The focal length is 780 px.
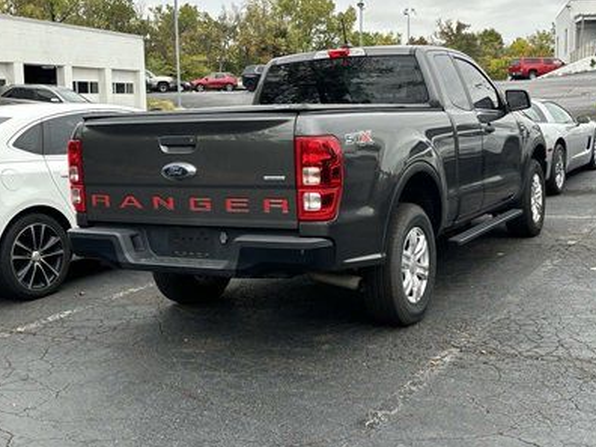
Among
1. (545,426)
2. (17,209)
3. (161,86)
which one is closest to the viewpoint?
(545,426)

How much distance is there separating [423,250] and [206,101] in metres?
41.9

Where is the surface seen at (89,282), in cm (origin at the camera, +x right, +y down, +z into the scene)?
(-187, 52, 702)

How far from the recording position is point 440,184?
5.61m

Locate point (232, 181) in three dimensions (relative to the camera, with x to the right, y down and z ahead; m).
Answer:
(-0.38, -0.25, 4.54)

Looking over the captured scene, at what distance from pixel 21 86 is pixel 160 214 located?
79.0 ft

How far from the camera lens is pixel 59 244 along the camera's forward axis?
6702mm

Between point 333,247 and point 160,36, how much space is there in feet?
249

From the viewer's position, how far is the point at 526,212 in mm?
7924

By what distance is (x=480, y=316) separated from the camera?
5572 mm

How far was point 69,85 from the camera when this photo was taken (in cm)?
3601

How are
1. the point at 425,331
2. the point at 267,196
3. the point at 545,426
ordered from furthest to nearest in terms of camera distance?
the point at 425,331
the point at 267,196
the point at 545,426

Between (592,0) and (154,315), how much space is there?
62.7 metres

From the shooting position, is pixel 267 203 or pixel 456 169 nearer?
pixel 267 203

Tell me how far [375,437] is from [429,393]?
2.01ft

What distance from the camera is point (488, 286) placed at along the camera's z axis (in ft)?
20.9

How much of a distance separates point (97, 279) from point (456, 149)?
3.43 meters

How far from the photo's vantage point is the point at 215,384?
448 centimetres

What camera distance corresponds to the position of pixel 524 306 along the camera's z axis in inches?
228

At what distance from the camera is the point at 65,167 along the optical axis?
681 centimetres

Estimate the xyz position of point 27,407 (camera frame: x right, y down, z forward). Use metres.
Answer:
(-1.47, 1.00, 4.27)

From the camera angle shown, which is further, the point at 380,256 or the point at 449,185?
the point at 449,185

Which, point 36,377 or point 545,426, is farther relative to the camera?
point 36,377
